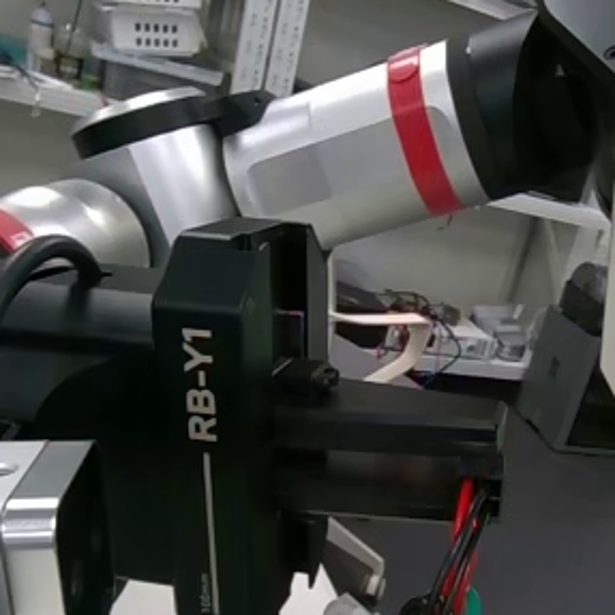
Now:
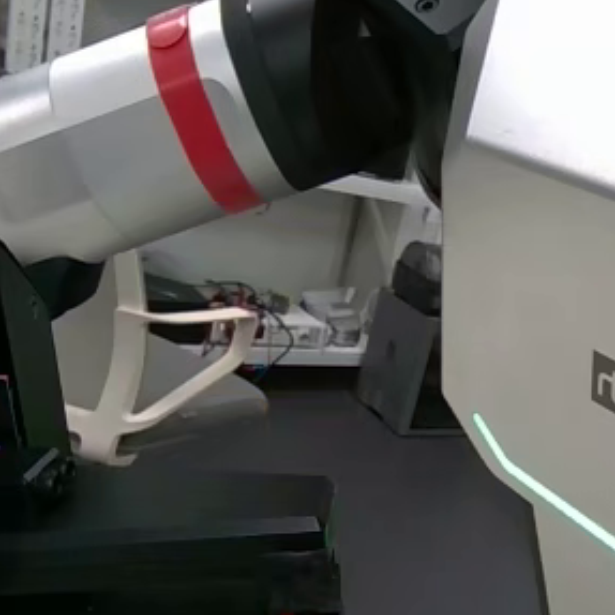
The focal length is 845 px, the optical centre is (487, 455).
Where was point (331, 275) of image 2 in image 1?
[501, 291]
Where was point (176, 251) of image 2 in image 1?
[363, 261]
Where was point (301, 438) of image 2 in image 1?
hidden
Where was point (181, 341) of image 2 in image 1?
[359, 343]
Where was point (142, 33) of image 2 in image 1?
[383, 69]
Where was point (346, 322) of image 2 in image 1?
[512, 337]
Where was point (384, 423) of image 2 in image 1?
[541, 437]
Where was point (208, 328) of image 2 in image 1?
[385, 333]
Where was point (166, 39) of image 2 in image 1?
[401, 74]
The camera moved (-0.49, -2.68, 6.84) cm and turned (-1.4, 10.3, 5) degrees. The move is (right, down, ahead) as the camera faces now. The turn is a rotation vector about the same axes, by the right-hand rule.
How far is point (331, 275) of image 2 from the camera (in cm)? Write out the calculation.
Match in image 1: (501, 291)
Lens distortion: small
Without the rotation = (501, 291) rotated by (1.4, -10.3, -5) degrees = (332, 273)
Parallax in y = 273 − 275 = -2 px, too small to triangulate
Depth by eye ≈ 389.2 cm
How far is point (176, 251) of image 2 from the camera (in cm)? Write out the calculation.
Match in image 1: (363, 261)
Lens distortion: small
Without the rotation = (363, 261) rotated by (1.4, -10.3, -5) degrees = (182, 249)
Parallax in x = 182 − 176 = 6 px, too small to triangulate
Depth by eye ≈ 339.9 cm
